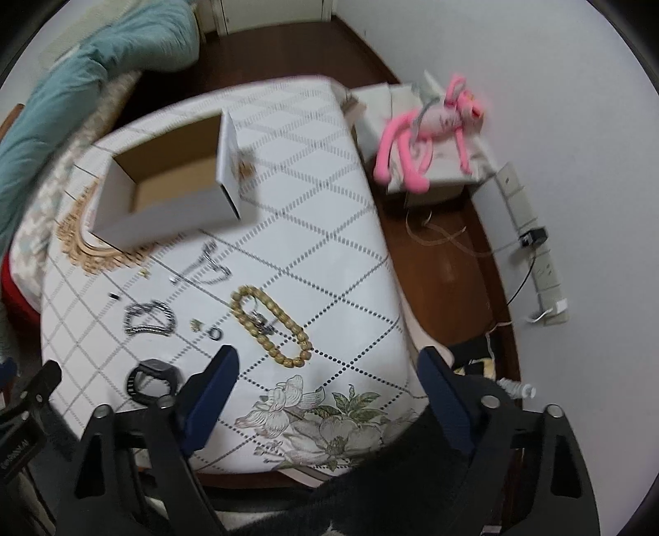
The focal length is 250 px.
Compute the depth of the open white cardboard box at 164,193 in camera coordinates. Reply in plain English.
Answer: It's about 280mm away.
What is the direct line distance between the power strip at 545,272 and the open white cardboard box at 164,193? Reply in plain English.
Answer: Looks like 811mm.
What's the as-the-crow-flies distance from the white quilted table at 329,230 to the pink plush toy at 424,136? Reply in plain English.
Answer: approx 587mm
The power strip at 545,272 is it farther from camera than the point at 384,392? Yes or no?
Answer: yes
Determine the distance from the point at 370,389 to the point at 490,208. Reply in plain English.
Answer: It comes to 700mm.
